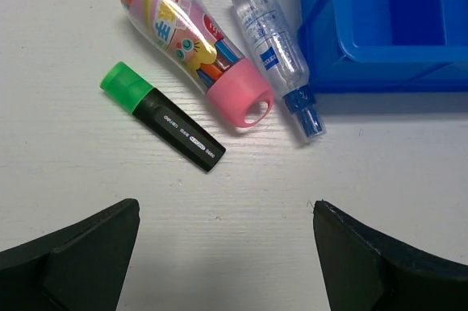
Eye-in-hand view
Operator: Set the gripper width for the green-capped marker at (139, 97): how wide is it? Tell me briefly.
Robot: Close to 2.5 centimetres.
Operator: I'm curious how long the green-capped marker at (139, 97) is. Tell me briefly.
Robot: It's 10.3 centimetres long.
Operator: How far into the scene is the blue tray at (379, 33), counting from the camera? Tell me briefly.
Robot: The camera is 27.5 centimetres from the blue tray at (379, 33).
Operator: I want to know how far the green-capped marker at (139, 97) is from the blue tray at (379, 33). Tell me briefly.
Robot: About 21.2 centimetres.
